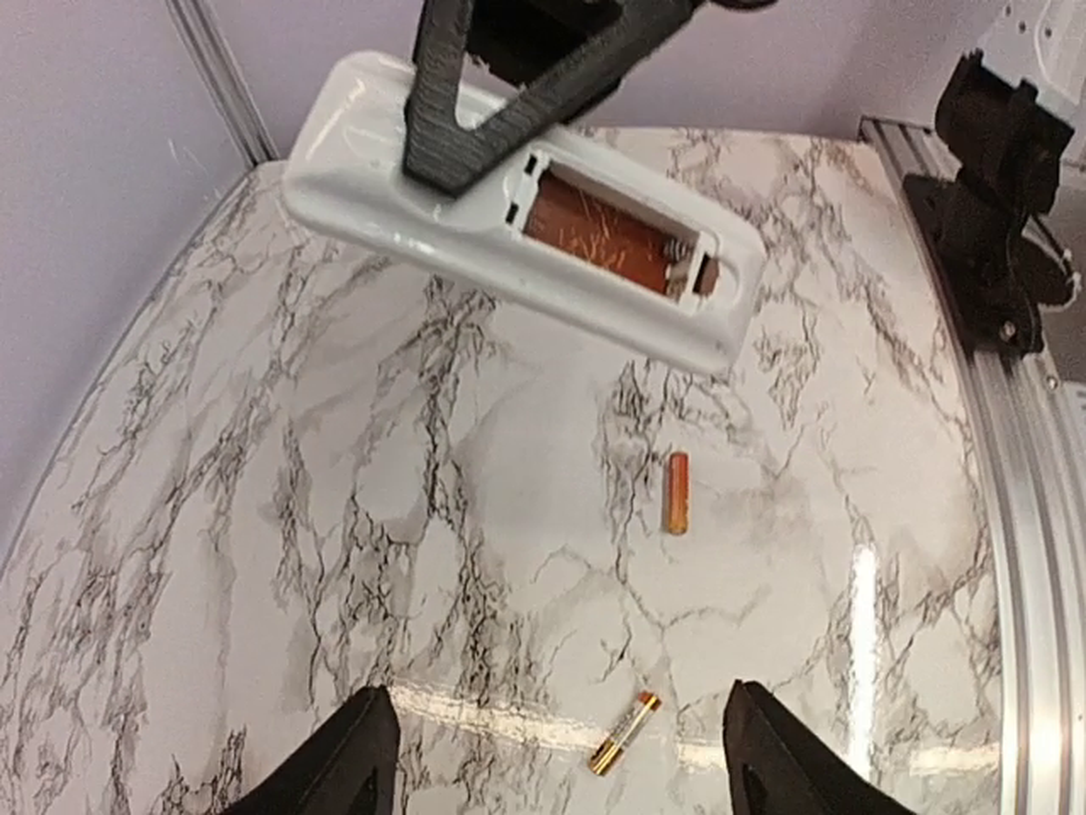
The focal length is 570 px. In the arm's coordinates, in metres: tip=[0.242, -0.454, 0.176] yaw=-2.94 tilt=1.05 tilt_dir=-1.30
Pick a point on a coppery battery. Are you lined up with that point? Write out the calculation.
Coppery battery: at (647, 703)
Going straight down, the gripper lands at: (612, 754)
Error right in the image ≈ 0.017 m
Error up in the image ≈ 0.023 m
Image right, in the arm's axes = (cos(yaw), sin(yaw)) = (cos(-2.94), sin(-2.94)) = (-0.980, -0.200)
Image up, in the arm's axes = (-sin(yaw), cos(yaw)) = (0.200, -0.980)
Move = error right × image right + error up × image up = 0.017 × (-0.980, -0.200) + 0.023 × (0.200, -0.980) = (-0.012, -0.026) m
Target = tip + move = (0.242, -0.454) + (-0.012, -0.026) = (0.230, -0.480) m
Length of the move = √((-0.012)² + (-0.026)²) = 0.029 m
Lined up (within 0.02 m)? 0.029 ≥ 0.02, so no
